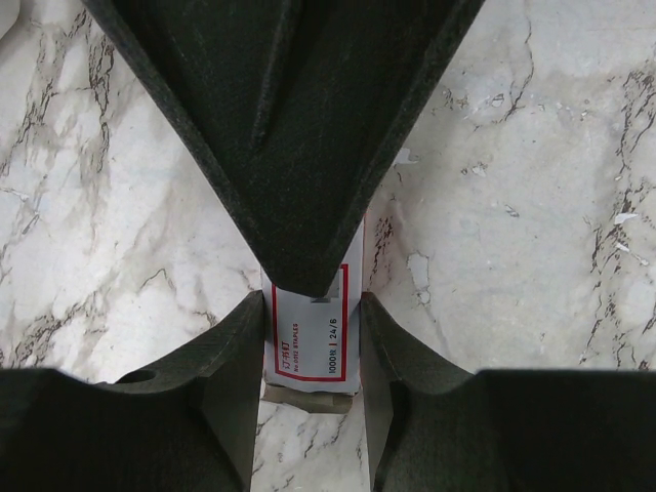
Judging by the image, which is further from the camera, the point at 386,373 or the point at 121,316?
the point at 121,316

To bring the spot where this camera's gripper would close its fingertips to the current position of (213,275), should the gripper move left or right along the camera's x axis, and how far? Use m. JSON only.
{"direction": "left", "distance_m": 0.042}

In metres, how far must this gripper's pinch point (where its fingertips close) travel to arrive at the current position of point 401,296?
0.03

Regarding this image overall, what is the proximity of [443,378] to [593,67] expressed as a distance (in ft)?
0.40

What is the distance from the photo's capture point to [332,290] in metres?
0.14

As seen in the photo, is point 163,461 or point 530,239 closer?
point 163,461

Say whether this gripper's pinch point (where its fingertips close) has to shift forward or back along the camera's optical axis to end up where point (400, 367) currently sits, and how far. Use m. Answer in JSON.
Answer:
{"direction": "back", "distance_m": 0.069}

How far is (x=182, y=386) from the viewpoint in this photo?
0.213ft

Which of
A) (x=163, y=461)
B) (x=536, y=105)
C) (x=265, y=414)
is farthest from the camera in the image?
(x=265, y=414)

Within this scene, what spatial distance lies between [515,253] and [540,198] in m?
0.02

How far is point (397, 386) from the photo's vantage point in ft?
0.22

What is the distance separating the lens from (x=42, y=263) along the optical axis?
18.2 centimetres

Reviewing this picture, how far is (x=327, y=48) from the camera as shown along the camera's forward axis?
6.3 centimetres

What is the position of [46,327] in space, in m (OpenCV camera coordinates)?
(-0.133, 0.036, 0.185)

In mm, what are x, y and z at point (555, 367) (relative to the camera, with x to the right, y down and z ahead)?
(82, 43, 146)

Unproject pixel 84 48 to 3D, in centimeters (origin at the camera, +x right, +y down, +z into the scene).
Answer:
(-10.4, -8.5, 16.8)

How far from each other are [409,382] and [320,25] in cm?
5.9

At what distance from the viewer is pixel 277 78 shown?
6.3cm

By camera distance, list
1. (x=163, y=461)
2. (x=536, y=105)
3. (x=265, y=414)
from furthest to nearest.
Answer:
(x=265, y=414) → (x=536, y=105) → (x=163, y=461)

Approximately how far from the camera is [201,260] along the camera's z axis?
16.6cm

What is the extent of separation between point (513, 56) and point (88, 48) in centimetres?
16.9

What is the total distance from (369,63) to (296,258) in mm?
40

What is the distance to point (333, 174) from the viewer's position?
2.91 inches

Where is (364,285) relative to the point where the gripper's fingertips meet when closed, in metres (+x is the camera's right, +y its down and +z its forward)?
(0.019, -0.006, 0.004)

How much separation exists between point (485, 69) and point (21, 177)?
201mm

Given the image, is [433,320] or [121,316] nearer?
[433,320]

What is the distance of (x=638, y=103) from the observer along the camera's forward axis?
130 mm
